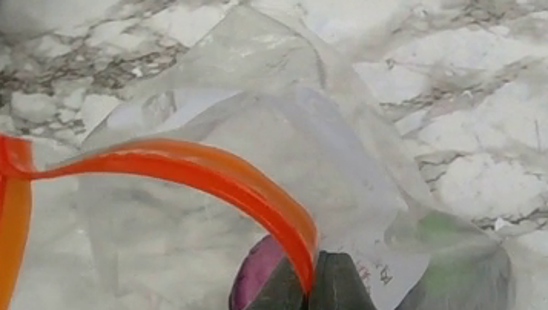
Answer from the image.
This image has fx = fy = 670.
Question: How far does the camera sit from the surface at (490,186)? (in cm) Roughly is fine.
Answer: 41 centimeters

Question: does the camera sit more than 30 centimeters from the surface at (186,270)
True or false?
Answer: true

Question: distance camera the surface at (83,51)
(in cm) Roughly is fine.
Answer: 52 centimeters

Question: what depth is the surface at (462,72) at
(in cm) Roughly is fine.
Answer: 44 centimeters

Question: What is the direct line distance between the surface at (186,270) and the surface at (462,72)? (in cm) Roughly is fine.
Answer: 23 centimeters

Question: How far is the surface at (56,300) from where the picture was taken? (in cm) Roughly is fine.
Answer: 46 centimeters

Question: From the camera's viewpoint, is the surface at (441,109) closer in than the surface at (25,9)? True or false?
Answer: true

